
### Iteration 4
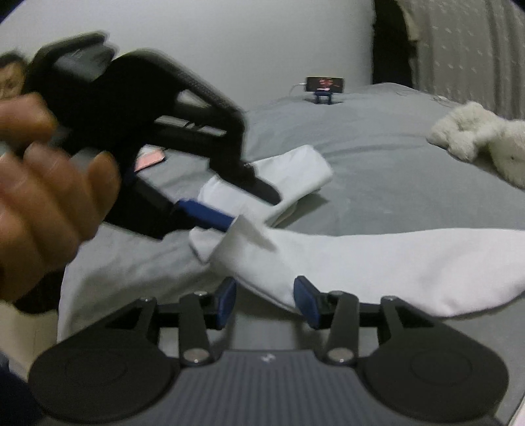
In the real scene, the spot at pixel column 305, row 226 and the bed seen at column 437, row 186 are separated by 0.20 metres, point to point.
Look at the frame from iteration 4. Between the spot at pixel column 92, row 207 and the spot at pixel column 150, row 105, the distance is 0.06 metres.

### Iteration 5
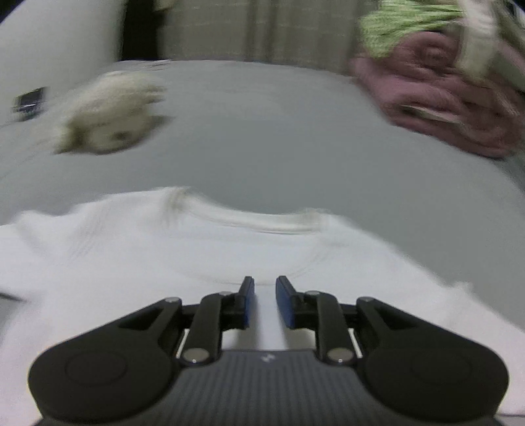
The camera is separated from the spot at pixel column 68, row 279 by 0.15 metres.
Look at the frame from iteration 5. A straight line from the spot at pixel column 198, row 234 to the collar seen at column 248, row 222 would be 0.04 metres long.
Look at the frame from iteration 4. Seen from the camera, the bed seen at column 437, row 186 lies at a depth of 0.27 metres.
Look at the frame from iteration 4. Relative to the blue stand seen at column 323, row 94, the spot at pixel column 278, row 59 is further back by 0.46 metres.
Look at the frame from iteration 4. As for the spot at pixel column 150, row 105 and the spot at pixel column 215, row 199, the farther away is the spot at pixel column 215, row 199.
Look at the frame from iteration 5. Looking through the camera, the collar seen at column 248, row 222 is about 0.21 metres away.
